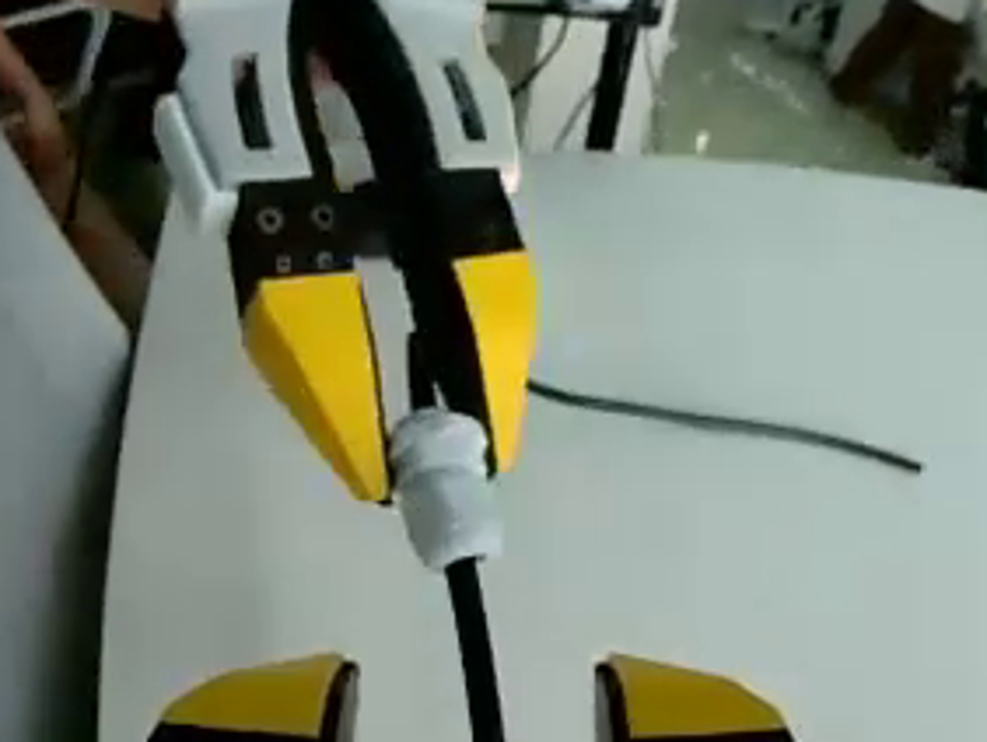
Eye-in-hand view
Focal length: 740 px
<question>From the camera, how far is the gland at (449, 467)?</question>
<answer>around 14.2 cm</answer>
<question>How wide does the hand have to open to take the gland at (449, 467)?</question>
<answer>around 1.9 cm</answer>
